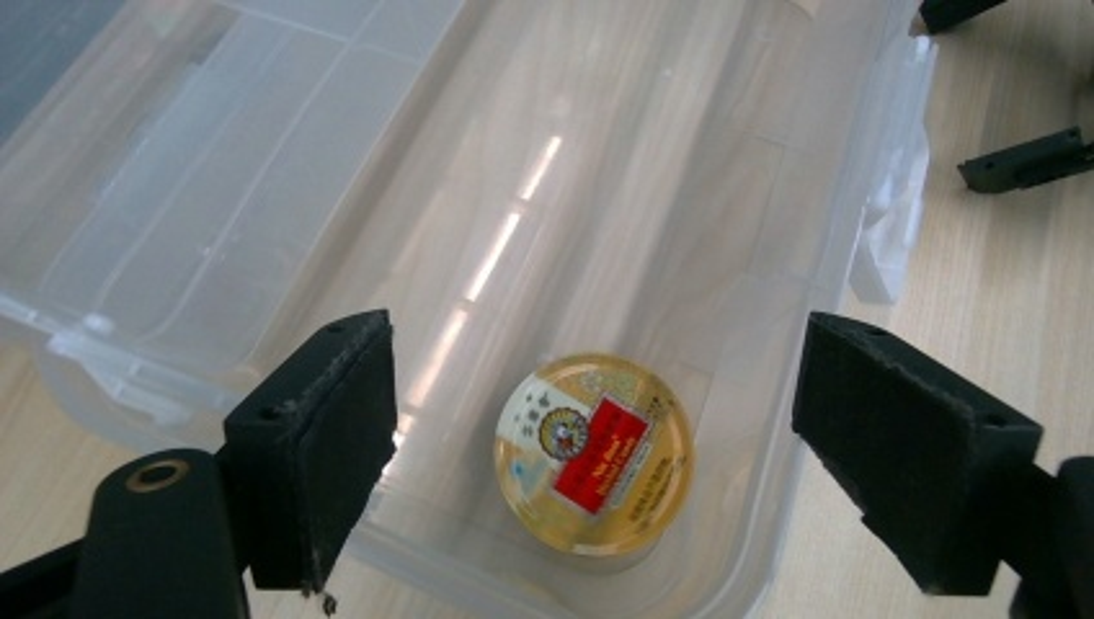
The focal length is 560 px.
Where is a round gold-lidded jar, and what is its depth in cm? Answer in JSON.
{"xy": [594, 455], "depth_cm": 21.0}
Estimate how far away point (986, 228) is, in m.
0.254
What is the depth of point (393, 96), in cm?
29.0
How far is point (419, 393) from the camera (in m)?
0.237
